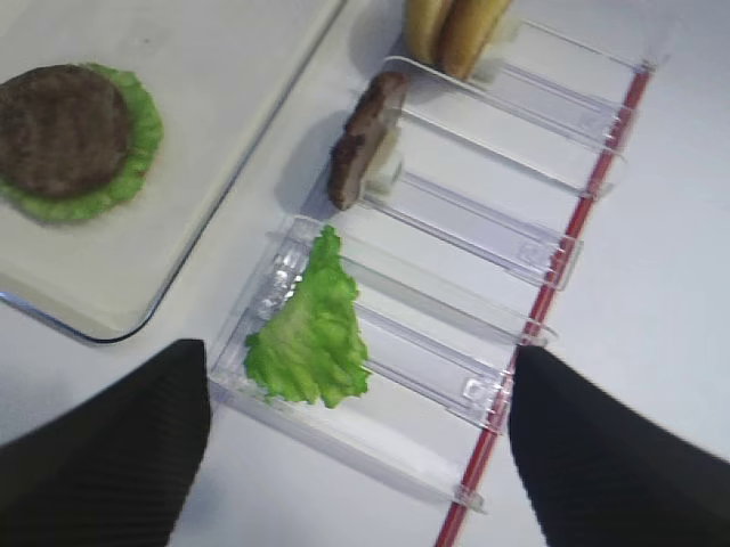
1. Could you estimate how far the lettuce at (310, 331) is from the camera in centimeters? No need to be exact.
Approximately 30 centimeters.
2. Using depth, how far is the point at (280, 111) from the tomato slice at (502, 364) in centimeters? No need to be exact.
I can't tell, because I don't see any tomato slice.
